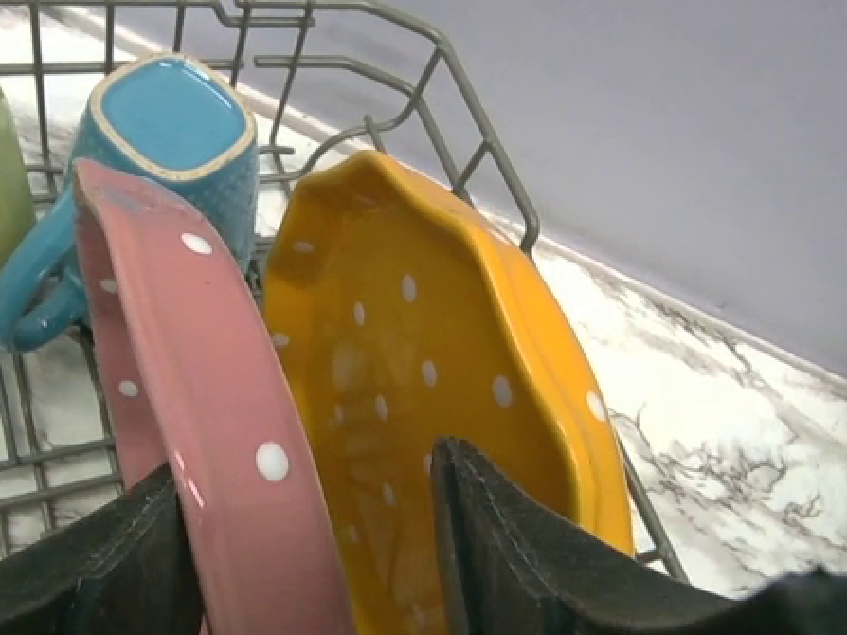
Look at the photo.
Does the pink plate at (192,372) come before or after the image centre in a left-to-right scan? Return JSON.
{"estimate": "before"}
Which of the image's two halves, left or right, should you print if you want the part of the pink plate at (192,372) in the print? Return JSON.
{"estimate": "left"}
